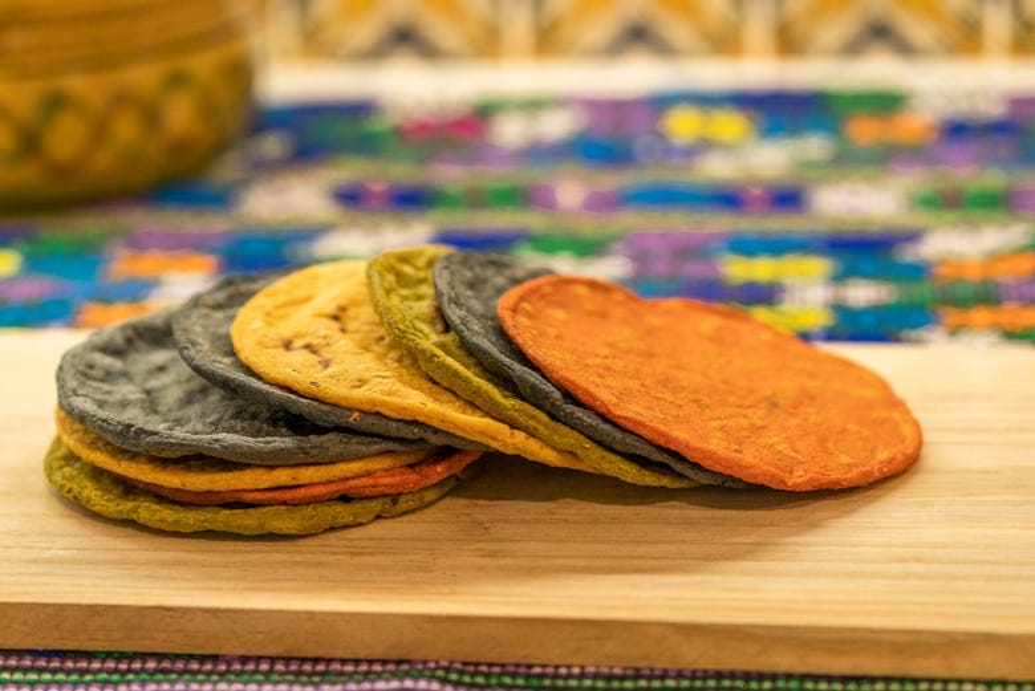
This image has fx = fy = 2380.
Depth reading at the green tortilla @ column 215, row 517, in inches? No need to be exact.
29
Depth reading at the stack of tortilla @ column 445, row 393, in inches? No need to be exact.
29
Depth reading at the orange tortilla @ column 713, row 383, in inches? No need to be exact.
31
Depth reading at the yellow tortilla @ column 360, row 358, in inches? No need to be exact.
30
Depth reading at the blue corn tortilla @ column 187, row 406, in inches? No need to be exact.
30
